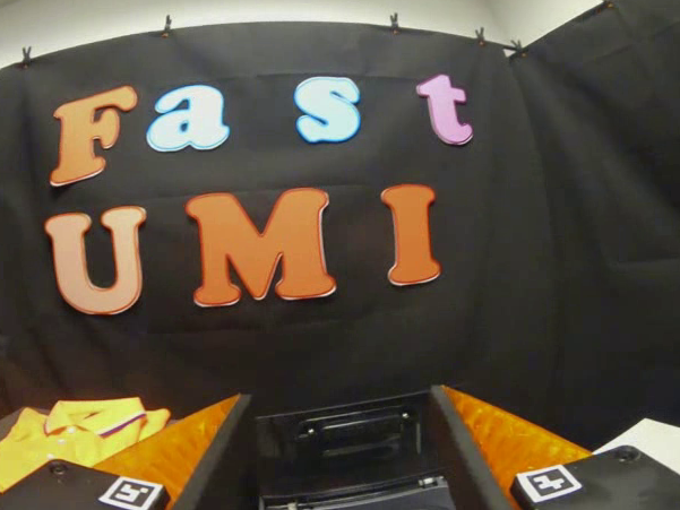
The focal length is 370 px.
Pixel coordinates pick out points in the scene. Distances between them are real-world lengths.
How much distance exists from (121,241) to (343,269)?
2.005ft

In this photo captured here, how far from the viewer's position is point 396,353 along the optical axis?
3.239 ft

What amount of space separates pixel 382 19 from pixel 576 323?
159.3 centimetres

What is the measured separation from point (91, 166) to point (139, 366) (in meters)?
0.652

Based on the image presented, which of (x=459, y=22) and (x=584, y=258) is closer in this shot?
(x=584, y=258)

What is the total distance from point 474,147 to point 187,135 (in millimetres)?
925

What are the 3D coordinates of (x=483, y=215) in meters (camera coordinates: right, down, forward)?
(0.463, -0.143, 1.106)

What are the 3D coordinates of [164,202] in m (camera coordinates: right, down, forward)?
(-0.470, -0.155, 0.888)

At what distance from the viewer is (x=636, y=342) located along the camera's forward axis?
32.23 inches

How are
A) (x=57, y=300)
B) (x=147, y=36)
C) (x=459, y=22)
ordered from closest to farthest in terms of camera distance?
(x=57, y=300) < (x=147, y=36) < (x=459, y=22)

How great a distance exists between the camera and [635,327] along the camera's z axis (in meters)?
0.830

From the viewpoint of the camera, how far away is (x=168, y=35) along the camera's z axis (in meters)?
0.926

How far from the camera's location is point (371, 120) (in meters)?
1.065

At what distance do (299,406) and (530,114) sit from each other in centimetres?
141.3

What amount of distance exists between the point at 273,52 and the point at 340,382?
1.195m

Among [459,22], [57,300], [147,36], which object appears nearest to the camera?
[57,300]

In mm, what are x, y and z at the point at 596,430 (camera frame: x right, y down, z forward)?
(912, 736, 895)

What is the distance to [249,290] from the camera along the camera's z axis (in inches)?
36.14

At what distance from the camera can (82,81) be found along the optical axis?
2.696ft

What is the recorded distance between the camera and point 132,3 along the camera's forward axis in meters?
0.990

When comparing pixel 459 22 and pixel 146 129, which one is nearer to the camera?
pixel 146 129

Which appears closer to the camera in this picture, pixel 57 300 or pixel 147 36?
pixel 57 300

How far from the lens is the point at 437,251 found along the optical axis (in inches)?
41.47
